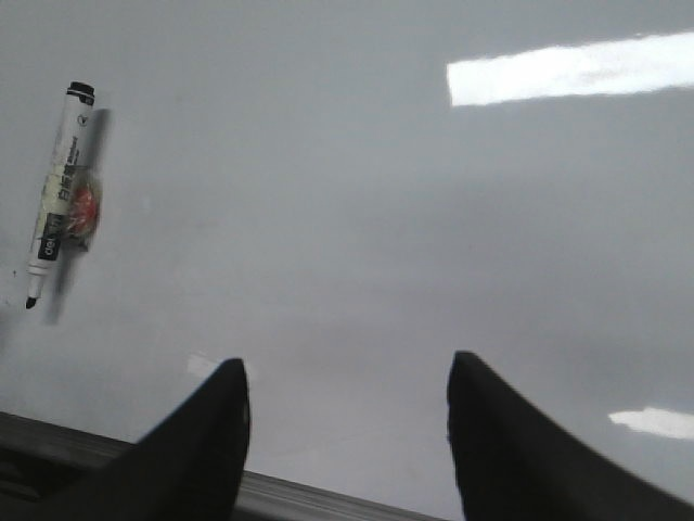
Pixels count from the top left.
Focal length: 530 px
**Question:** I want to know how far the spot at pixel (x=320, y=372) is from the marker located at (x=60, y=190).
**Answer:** Roughly 19.9 cm in a straight line.

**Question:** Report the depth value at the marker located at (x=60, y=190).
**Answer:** Roughly 33.2 cm.

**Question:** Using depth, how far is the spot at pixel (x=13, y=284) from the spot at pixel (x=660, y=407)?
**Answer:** Around 39.3 cm, point to point.

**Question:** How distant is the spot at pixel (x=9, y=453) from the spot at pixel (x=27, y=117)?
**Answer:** Around 22.9 cm, point to point.

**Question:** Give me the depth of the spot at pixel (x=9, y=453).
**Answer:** About 34.7 cm from the camera.

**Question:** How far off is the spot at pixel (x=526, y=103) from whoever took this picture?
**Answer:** I'd say 26.1 cm.

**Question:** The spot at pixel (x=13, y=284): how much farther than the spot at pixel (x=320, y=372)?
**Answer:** Looks like 8.3 cm.

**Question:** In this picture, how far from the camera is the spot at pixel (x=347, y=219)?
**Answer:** The spot at pixel (x=347, y=219) sits about 28.7 cm away.

